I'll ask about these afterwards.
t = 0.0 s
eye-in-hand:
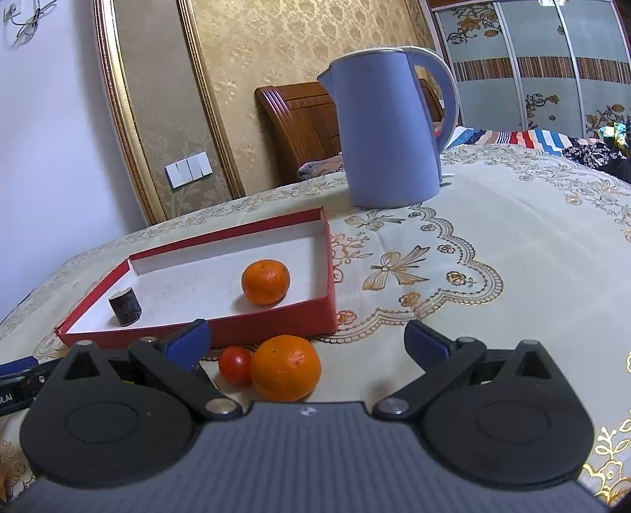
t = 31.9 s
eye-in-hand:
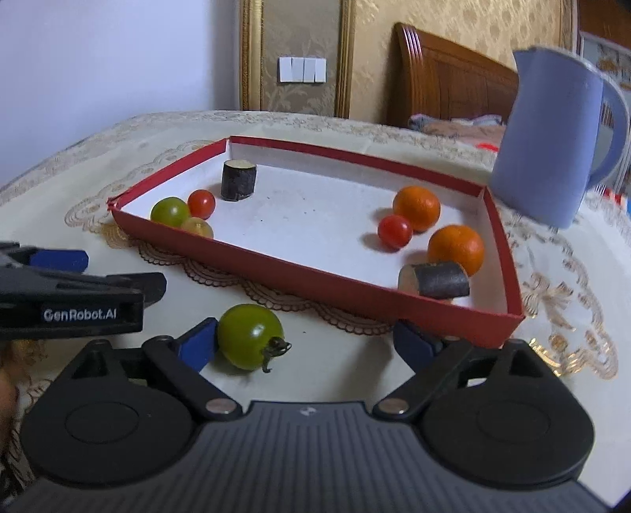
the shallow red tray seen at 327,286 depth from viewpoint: 16 centimeters
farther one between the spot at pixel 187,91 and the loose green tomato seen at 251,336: the spot at pixel 187,91
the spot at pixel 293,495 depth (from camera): 3 centimeters
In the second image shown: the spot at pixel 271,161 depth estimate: 34 centimeters
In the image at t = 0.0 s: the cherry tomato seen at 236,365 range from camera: 18 centimeters
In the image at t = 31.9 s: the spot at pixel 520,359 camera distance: 7 centimeters
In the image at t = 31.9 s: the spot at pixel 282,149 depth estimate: 33 centimeters
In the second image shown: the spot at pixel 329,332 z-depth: 17 centimeters
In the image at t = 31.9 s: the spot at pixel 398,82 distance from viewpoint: 104 centimeters
